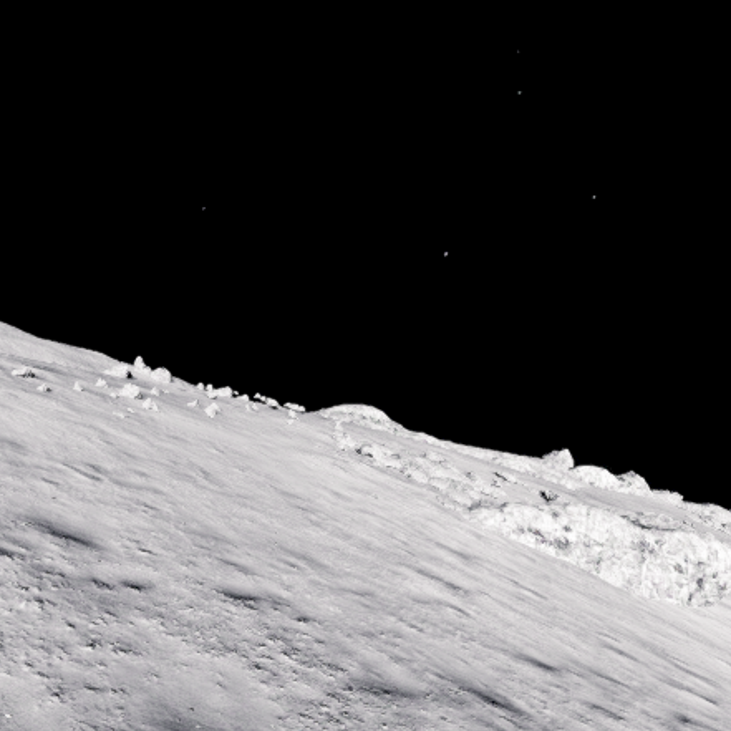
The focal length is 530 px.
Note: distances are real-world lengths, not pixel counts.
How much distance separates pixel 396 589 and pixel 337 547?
5.38ft

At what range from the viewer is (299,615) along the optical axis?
7.32 metres

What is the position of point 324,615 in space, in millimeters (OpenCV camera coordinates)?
(-549, 3483, 7638)

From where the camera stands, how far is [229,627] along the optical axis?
6261 mm

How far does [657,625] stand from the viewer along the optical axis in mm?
15611

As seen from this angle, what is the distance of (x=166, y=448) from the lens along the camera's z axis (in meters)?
14.0

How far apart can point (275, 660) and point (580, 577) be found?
14.8 m

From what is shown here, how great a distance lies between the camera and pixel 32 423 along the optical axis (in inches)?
470

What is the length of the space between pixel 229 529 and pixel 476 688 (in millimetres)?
4974

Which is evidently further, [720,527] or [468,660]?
[720,527]

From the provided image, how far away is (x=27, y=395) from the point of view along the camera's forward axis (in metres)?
14.5

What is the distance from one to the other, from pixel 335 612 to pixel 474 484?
16.6 m

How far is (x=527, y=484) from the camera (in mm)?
28240

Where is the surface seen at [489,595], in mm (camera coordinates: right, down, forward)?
(2830, 5180, 12108)

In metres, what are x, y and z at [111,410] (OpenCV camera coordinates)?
(-7.50, 1.34, 16.33)

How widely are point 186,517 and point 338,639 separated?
12.8 feet

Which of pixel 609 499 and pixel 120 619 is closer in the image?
pixel 120 619

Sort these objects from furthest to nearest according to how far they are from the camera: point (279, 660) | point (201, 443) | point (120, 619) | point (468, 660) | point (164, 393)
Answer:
1. point (164, 393)
2. point (201, 443)
3. point (468, 660)
4. point (279, 660)
5. point (120, 619)

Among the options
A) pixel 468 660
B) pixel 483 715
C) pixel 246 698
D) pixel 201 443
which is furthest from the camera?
pixel 201 443

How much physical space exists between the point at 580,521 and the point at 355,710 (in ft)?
53.9

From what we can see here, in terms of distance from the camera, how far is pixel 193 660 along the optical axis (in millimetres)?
5305

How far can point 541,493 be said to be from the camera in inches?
1111

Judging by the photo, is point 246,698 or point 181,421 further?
point 181,421
